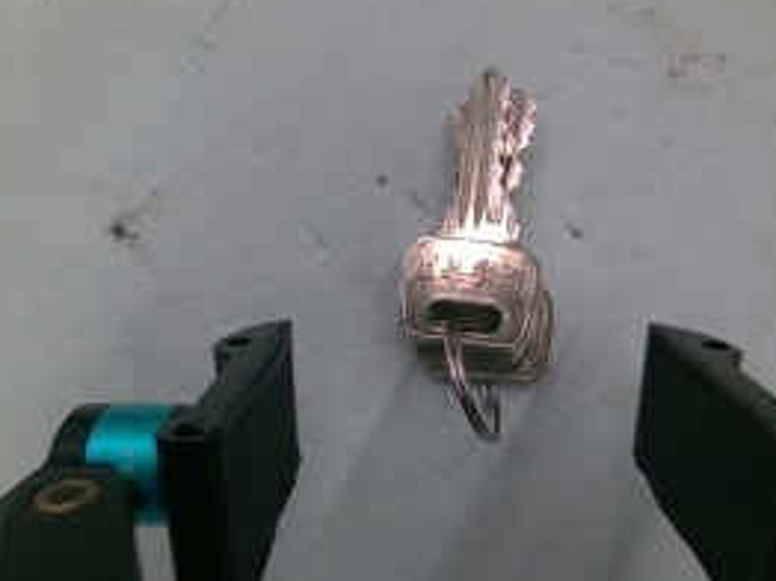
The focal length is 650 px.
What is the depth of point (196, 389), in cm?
12.2
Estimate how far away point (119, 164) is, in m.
0.127
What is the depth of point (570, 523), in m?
0.117
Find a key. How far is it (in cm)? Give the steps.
Position in the image: (472, 286)
Edge pixels: (476, 78), (476, 377)
Apparent span = 377 - 78 = 299 px
Real span ~ 5.7 cm
Distance = focal length * real span / apparent span = 650 * 5.7 / 299 = 12.4 cm
